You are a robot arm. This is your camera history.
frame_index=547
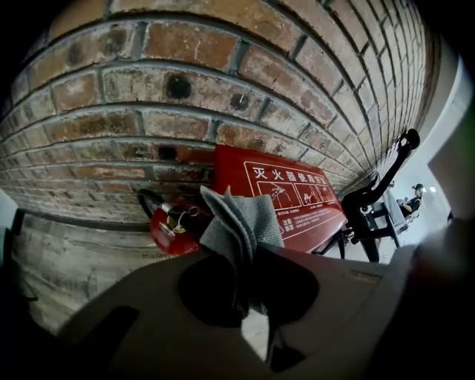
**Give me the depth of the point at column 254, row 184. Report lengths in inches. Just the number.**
6.3

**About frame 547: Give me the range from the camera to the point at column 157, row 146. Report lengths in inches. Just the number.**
6.5

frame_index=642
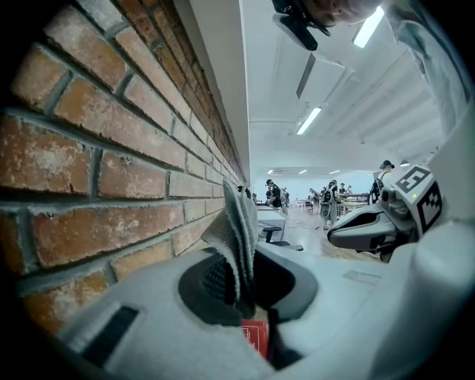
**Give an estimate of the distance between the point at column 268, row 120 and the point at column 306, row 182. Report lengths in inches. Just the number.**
126.0

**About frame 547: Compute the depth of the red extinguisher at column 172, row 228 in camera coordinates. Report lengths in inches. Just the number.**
6.5

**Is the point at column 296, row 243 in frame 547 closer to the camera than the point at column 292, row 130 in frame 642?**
yes

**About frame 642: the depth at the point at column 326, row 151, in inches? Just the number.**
132.5

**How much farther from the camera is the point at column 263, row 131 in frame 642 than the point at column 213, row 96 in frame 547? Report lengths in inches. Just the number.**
120.2

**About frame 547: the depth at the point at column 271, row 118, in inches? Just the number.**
7.0

